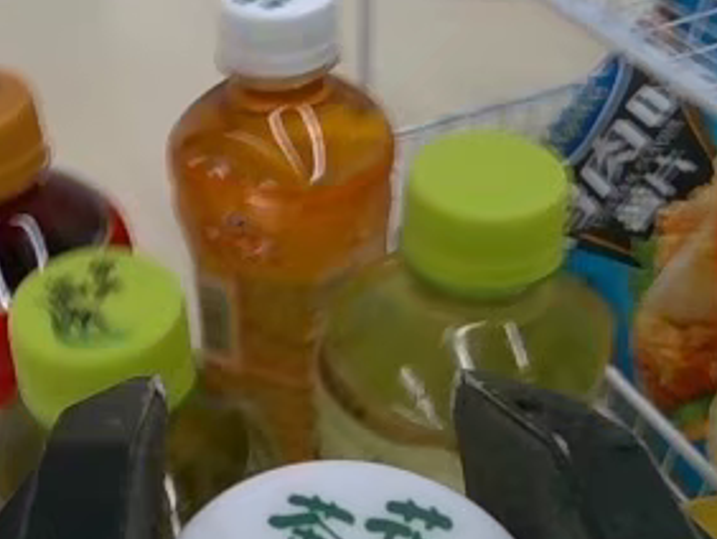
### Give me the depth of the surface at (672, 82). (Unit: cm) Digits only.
22.7

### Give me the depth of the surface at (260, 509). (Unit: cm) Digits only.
7.9

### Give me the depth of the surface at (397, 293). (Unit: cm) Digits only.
20.2

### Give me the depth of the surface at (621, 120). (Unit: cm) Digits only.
32.4

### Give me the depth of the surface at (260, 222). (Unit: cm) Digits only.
25.9

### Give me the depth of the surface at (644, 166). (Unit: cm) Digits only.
31.1

